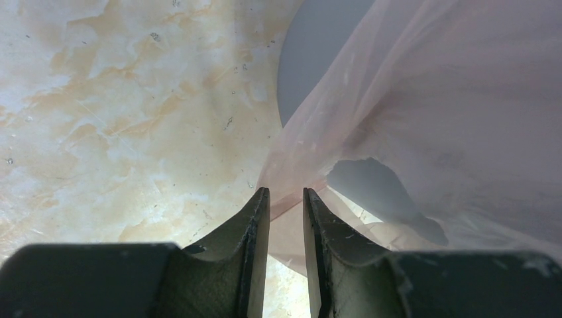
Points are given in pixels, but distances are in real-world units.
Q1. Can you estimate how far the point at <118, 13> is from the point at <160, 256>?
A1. 6.8 inches

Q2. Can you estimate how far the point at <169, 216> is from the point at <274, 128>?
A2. 3.9 inches

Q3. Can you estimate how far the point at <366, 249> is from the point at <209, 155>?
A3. 5.9 inches

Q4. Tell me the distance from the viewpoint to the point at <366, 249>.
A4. 2.9 inches

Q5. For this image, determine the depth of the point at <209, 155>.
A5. 8.0 inches

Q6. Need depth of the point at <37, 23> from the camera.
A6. 5.6 inches

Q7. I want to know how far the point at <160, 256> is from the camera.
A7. 1.4 inches

